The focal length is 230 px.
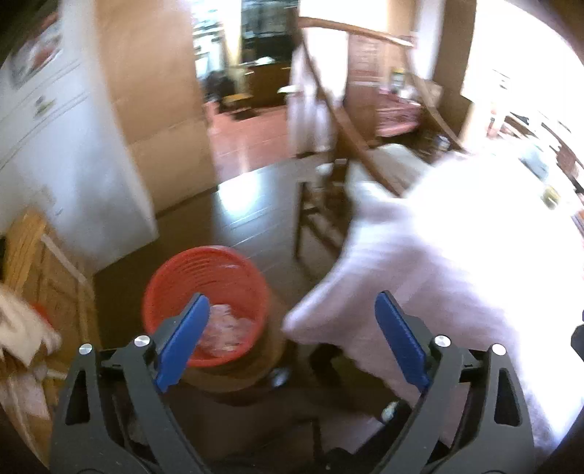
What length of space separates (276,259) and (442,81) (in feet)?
7.807

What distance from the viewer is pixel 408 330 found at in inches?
2.94

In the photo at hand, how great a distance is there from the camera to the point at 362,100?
63.8 centimetres

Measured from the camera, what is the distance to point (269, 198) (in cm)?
138.0

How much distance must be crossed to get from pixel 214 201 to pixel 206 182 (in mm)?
213

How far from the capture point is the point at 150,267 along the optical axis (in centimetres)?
96.1

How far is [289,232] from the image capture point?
1185 mm

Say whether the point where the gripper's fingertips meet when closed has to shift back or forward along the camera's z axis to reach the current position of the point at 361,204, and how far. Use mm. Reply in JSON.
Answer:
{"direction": "forward", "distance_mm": 109}

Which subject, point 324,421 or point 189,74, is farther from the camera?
point 189,74

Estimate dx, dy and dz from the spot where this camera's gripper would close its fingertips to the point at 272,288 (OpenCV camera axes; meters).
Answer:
(-0.086, 0.201, 0.824)

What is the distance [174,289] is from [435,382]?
41.9cm

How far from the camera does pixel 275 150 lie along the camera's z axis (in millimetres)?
1954

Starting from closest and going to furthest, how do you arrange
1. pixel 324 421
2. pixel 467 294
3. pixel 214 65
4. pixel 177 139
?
pixel 467 294
pixel 324 421
pixel 177 139
pixel 214 65

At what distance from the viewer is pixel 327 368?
0.706 meters

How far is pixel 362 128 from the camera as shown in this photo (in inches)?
28.17

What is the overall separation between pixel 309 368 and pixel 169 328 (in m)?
0.784

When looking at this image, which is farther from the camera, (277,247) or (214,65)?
(214,65)

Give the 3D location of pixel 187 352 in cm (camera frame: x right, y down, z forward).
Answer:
(-4.5, 5.1, 7.9)

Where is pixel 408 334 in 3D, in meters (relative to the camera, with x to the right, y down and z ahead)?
(0.045, 0.039, 0.073)

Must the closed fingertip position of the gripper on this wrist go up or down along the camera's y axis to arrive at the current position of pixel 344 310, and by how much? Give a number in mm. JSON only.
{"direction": "down", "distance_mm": 47}

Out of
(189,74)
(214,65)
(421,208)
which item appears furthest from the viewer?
(214,65)

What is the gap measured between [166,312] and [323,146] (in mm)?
1792

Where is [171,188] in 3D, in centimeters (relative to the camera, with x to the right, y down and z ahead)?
(-81.2, -30.2, 132.3)

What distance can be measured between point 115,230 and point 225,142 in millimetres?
1537

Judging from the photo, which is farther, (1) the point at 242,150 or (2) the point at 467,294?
(1) the point at 242,150

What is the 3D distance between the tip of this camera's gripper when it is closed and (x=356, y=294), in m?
0.099

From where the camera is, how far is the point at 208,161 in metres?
1.384
